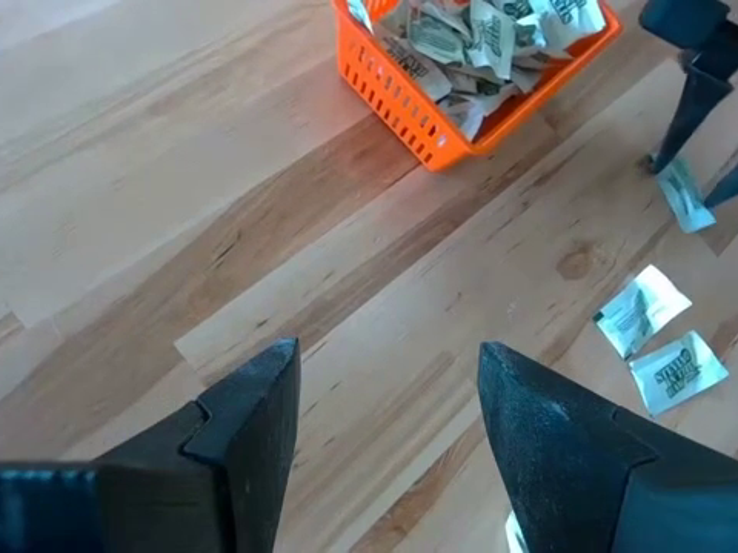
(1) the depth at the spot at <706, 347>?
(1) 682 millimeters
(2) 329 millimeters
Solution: (2) 329 millimeters
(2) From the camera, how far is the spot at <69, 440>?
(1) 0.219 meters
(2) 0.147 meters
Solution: (1) 0.219 meters
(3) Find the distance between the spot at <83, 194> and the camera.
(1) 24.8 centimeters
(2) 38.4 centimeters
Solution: (1) 24.8 centimeters
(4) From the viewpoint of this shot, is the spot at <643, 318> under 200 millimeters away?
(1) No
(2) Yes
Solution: (1) No
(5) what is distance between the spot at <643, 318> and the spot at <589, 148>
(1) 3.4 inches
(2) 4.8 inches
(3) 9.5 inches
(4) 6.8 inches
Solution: (2) 4.8 inches
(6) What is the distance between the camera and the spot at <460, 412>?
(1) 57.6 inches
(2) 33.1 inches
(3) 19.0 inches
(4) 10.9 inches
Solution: (4) 10.9 inches
